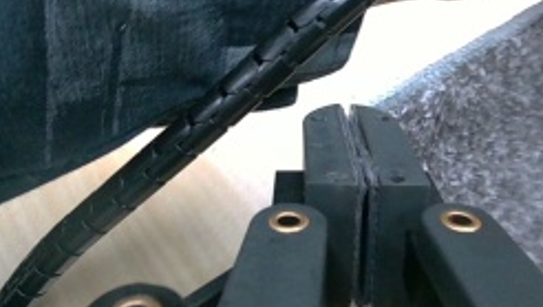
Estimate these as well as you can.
Q: What's the camera depth reading for the spot at pixel (402,246) (inches)?
A: The spot at pixel (402,246) sits 3.1 in from the camera.
Q: Which one is closer up, the spot at pixel (365,78) or the spot at pixel (444,250)?
A: When the spot at pixel (365,78) and the spot at pixel (444,250) are compared by distance to the camera, the closer is the spot at pixel (444,250).
Q: Which has more distance from the camera: the spot at pixel (400,279) or the spot at pixel (486,3)?
A: Of the spot at pixel (486,3) and the spot at pixel (400,279), the camera is farther from the spot at pixel (486,3).
Q: From the camera, how far is the spot at pixel (288,252) (inches)?
A: The depth of the spot at pixel (288,252) is 2.5 in.
Q: Does the spot at pixel (279,113) lie beyond 20 in of the camera? (yes/no)
A: No.
